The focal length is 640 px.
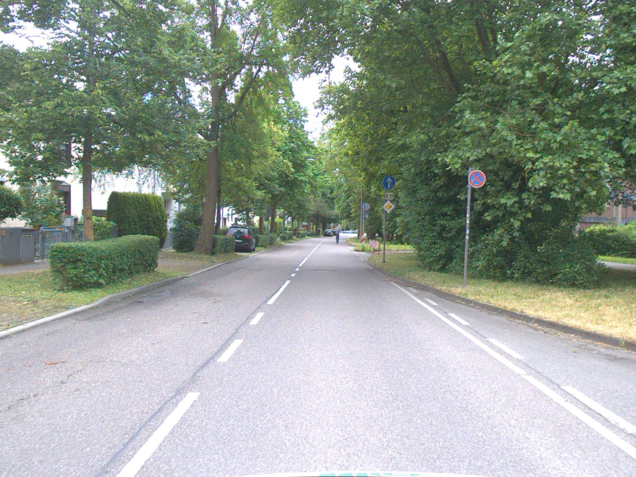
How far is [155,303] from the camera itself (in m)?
13.9

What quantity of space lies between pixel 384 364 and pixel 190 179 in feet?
95.5

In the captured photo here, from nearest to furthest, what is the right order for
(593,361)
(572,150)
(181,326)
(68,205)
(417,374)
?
1. (417,374)
2. (593,361)
3. (181,326)
4. (572,150)
5. (68,205)

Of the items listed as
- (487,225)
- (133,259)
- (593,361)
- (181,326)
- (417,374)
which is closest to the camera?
(417,374)

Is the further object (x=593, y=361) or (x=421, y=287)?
(x=421, y=287)

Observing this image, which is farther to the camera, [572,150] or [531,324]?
[572,150]

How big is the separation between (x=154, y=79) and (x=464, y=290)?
403 inches

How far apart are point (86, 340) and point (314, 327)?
3.49m

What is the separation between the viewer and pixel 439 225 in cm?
2092

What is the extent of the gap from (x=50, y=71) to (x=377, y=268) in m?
15.7

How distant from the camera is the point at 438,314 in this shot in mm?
12441

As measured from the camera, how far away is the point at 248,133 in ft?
97.6

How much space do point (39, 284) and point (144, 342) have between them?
6986mm

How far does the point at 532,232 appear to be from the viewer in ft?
59.7

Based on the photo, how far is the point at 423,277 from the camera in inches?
794

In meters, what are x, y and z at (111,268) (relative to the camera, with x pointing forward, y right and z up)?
(15.56, -4.94, -0.69)

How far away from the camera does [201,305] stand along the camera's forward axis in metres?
13.5

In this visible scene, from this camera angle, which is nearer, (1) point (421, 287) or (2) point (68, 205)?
(1) point (421, 287)

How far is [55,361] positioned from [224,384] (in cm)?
241

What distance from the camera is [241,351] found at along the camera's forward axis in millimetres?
8340

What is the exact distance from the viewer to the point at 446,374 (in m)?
7.09

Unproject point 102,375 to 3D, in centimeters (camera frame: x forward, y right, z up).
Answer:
(700, -232, -140)

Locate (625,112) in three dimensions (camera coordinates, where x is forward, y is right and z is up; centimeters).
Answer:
(1492, 724, 284)
